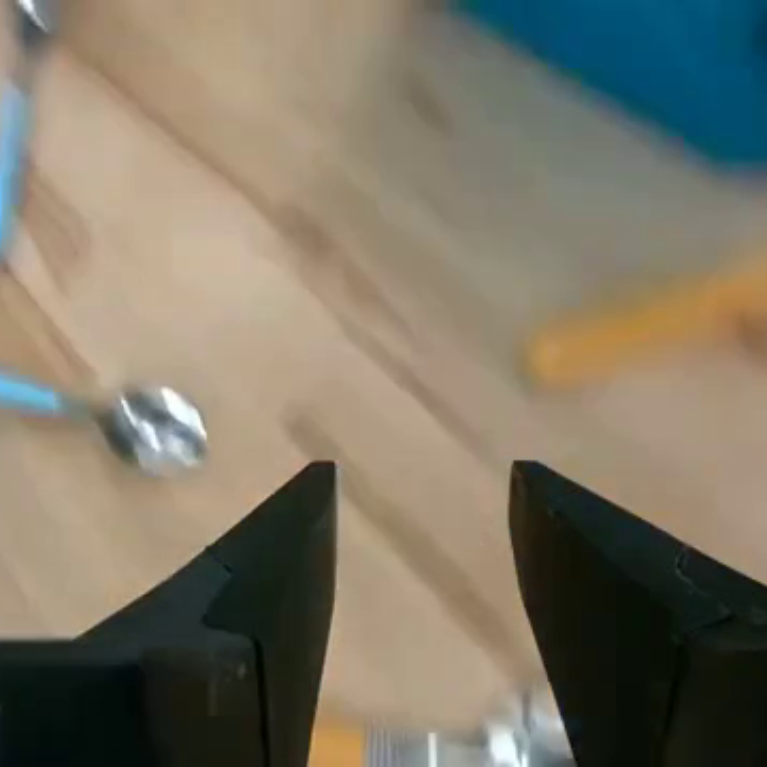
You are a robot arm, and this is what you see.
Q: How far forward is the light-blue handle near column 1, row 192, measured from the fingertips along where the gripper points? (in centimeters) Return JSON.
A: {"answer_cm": 24.4}
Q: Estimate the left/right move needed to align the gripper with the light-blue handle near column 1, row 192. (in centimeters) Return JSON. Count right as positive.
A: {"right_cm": -19.0}
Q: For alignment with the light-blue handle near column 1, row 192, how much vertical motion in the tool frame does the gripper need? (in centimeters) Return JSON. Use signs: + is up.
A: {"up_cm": 2.2}
